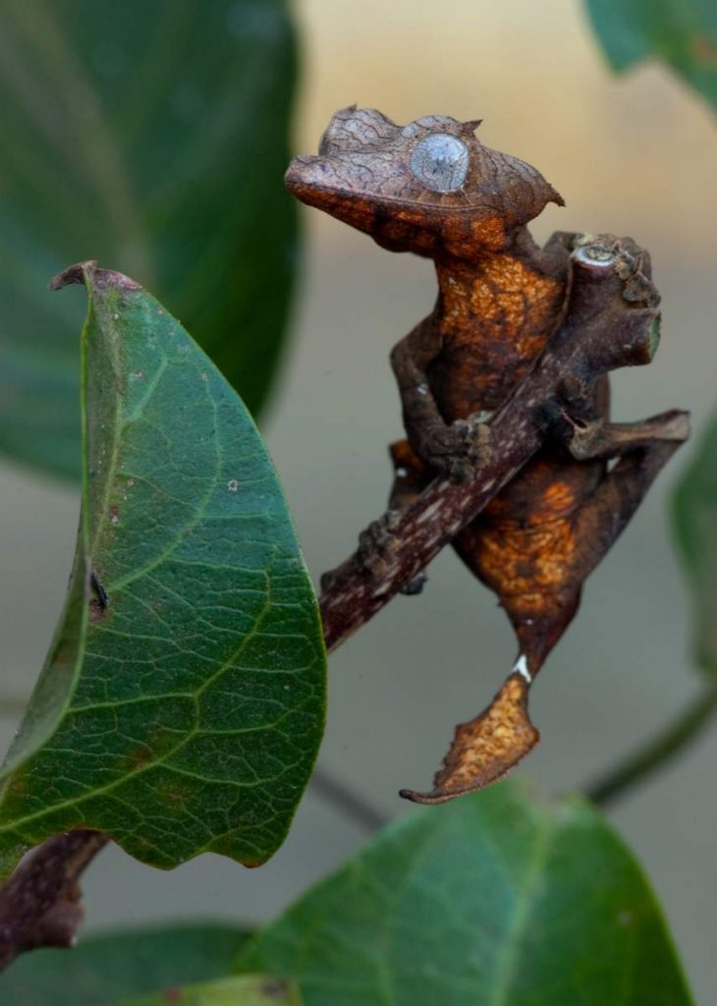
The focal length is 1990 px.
What is the Euclidean distance between pixel <524, 793> and the gecko located at <481, 372>?
(A) 67 mm
(B) 112 mm
(C) 188 mm

A

Please report the distance between the lens and the gecko located at <481, 372>.
(A) 274 mm
(B) 168 mm

B

From this vantage point, how far off is pixel <147, 676>?
(A) 96 mm
(B) 153 mm
(C) 241 mm
(D) 382 mm

B

distance camera pixel <95, 811>
(A) 417 mm
(B) 679 mm
(C) 256 mm
(D) 157 mm

D

Which of pixel <294, 702> or pixel <524, 793> is the shorter distance from the camera?
(A) pixel <524, 793>
(B) pixel <294, 702>

B

